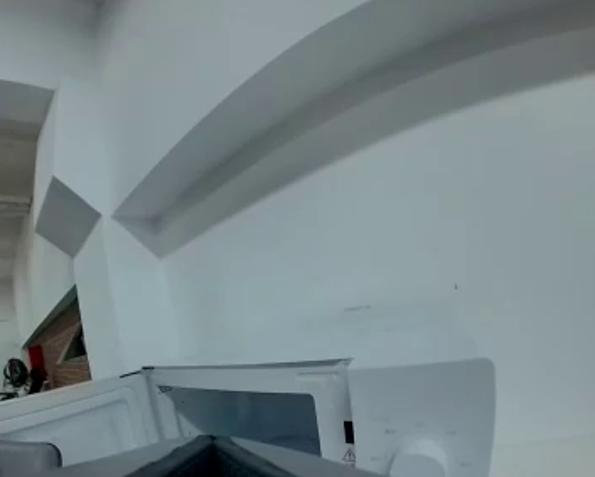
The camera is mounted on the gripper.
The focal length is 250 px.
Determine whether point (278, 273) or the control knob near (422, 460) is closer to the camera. control knob near (422, 460)
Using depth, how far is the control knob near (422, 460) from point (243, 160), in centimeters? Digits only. 64.6
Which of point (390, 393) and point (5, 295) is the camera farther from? point (5, 295)
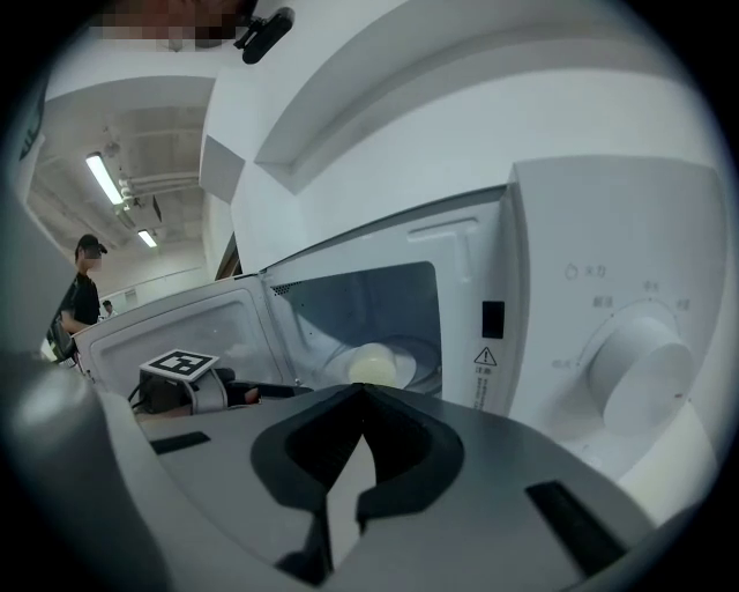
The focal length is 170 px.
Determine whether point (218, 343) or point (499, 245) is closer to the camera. point (499, 245)
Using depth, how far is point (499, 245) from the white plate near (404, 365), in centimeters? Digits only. 22.5
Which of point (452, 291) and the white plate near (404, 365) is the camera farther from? white plate near (404, 365)
